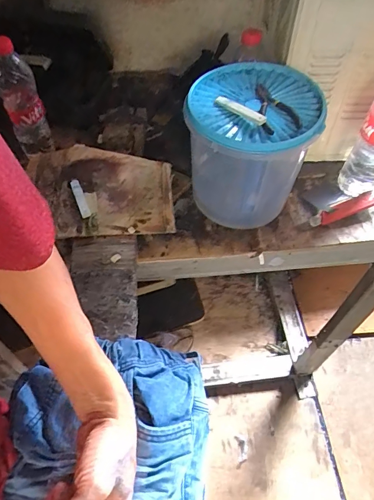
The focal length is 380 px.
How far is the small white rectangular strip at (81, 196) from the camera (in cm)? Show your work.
Endpoints: (73, 179), (87, 218)
Real span: about 6.5 cm
Span in pixels = sqrt((87 - 73)^2 + (218 - 179)^2) = 41 px
Depth = focal length * real span / span in pixels = 380 * 6.5 / 41 = 60.2 cm
